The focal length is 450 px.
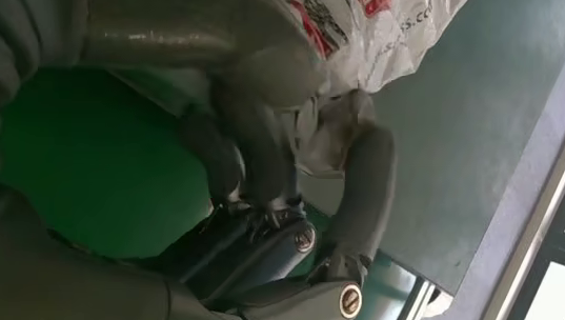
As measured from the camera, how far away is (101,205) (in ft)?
1.033

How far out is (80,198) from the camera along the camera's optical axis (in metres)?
0.306

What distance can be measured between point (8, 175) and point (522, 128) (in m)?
0.567

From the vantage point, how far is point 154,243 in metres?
0.346

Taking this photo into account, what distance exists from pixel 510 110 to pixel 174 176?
0.429 m

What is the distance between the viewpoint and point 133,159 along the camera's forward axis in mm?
321

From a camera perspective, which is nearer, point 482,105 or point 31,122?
point 31,122

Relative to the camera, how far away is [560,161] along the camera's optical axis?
243.7 cm

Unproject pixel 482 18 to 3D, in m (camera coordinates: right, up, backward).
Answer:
(0.214, 0.151, -0.477)

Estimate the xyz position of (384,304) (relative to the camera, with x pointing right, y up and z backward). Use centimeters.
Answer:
(13.6, -19.2, -58.4)

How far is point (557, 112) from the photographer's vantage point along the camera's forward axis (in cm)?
231.6

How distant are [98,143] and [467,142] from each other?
1.286ft

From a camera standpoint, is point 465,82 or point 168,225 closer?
point 168,225

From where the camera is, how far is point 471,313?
2289mm

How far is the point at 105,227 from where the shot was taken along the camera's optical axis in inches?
12.63

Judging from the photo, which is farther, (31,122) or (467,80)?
(467,80)

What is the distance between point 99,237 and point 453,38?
37.3cm

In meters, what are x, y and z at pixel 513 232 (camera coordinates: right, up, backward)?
(1.257, -0.391, -2.353)

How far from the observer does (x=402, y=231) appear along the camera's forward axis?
0.473 metres

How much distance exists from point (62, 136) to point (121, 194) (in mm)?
55

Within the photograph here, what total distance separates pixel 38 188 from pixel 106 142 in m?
0.049
